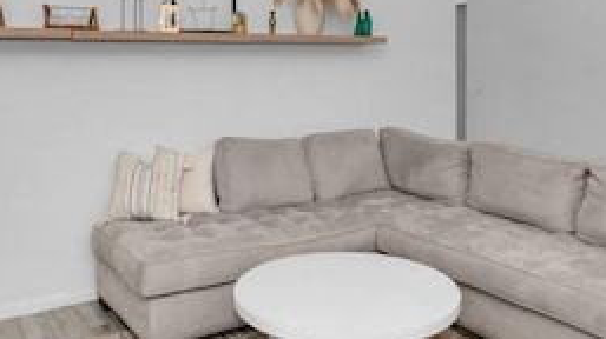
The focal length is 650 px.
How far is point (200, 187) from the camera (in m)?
3.53
